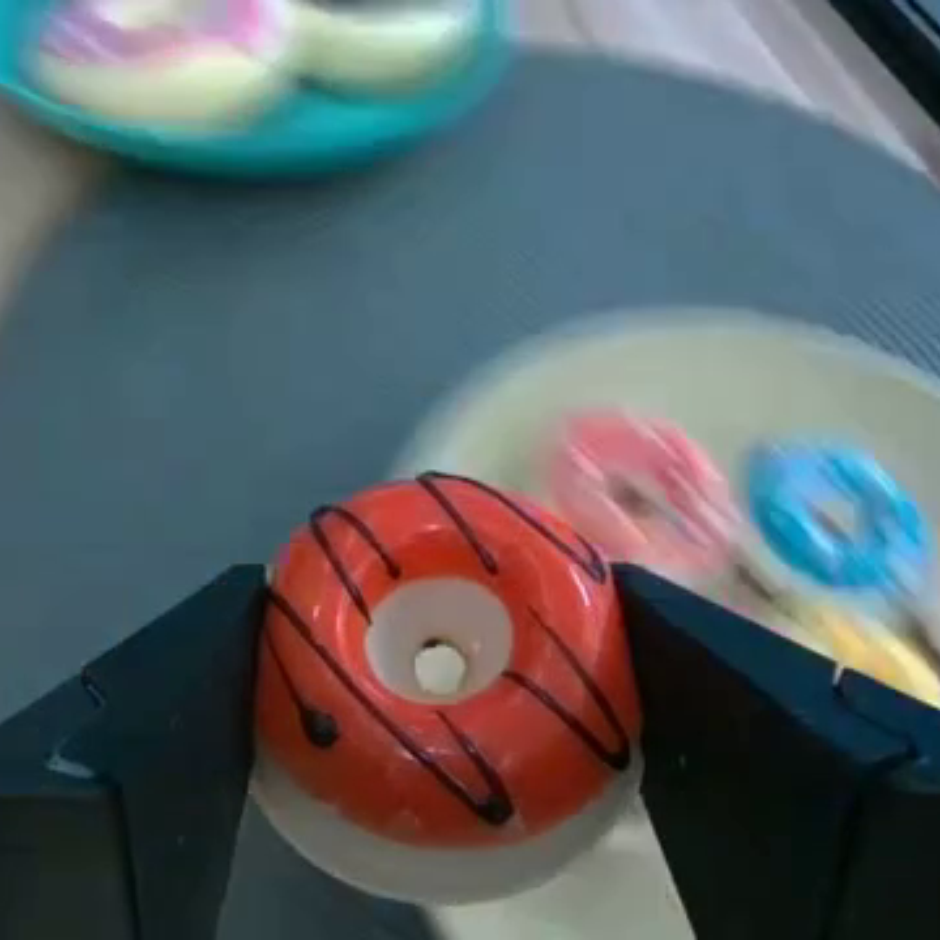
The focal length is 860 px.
How wide is the red donut @ (434, 565), so I know how far to open the claw?
A. 0.040 meters B. 0.084 meters
A. 0.040 meters
Find the real distance, not the image one, between the red donut @ (434, 565) and the pink donut @ (638, 484).
A. 0.213 meters B. 0.125 meters C. 0.619 meters D. 0.363 meters
B. 0.125 meters
Which is the closer of the two, the pink donut @ (638, 484) or the red donut @ (434, 565)?
A. the pink donut B. the red donut
B. the red donut
